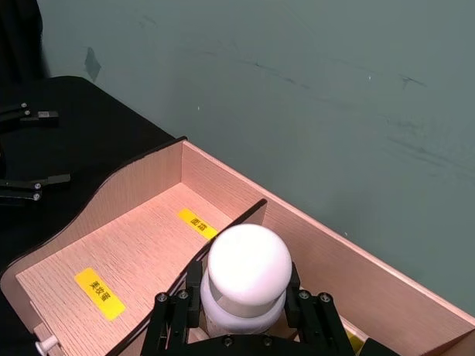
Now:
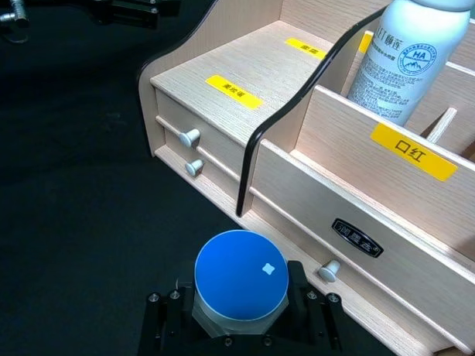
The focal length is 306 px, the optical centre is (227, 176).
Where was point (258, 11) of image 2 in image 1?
[152, 184]
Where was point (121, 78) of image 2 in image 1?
[30, 222]
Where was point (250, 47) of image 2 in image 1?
[138, 223]
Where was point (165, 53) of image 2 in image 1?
[34, 249]
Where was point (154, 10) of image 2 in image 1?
[36, 196]
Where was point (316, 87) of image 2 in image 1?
hidden
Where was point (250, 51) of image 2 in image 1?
[136, 229]
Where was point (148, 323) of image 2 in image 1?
on the gripper
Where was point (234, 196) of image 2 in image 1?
out of view
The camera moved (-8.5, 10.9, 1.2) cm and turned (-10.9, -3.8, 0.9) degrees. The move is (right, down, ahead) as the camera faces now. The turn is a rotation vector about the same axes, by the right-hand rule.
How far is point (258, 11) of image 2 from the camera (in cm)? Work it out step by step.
Same point in image 1: (152, 184)
Lens distortion: small
With the camera's turn undone = (152, 184) rotated by (10.9, 3.8, -0.9) degrees = (172, 127)
Disparity in y = 127 - 11 = 116 px
Pixels from centre = 127 - 176 = -49 px
Depth = (focal length * move down - pixels from centre * move ahead) / disparity = (306 * 10.9 - (-49) * 1.2) / 116 = (3335.4 - (-58.8)) / 116 = 3394.2 / 116 = 29.3 cm
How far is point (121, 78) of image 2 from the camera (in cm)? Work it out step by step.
Same point in image 1: (30, 222)
Lens distortion: small
With the camera's turn undone = (30, 222) rotated by (10.9, 3.8, -0.9) degrees = (60, 166)
Disparity in y = 166 - 78 = 88 px
Pixels from centre = 166 - 176 = -10 px
Depth = (focal length * move down - pixels from centre * move ahead) / disparity = (306 * 10.9 - (-10) * 1.2) / 88 = (3335.4 - (-12)) / 88 = 3347.4 / 88 = 38.0 cm
